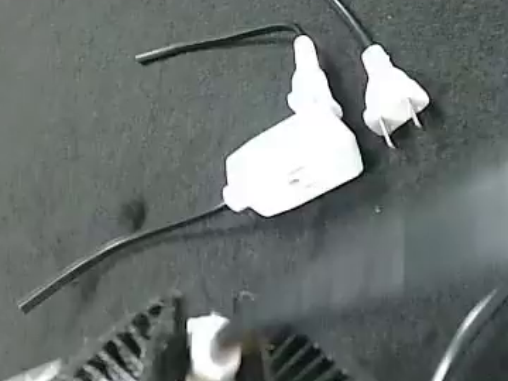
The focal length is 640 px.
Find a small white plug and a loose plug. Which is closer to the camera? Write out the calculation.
Small white plug: pixel (208, 371), depth ≈ 12.4 cm
Loose plug: pixel (394, 89), depth ≈ 24.5 cm
Depths: 12.4 < 24.5
Closer: small white plug
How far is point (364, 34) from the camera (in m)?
0.279
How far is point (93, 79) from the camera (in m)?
0.402
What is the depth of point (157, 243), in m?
0.315
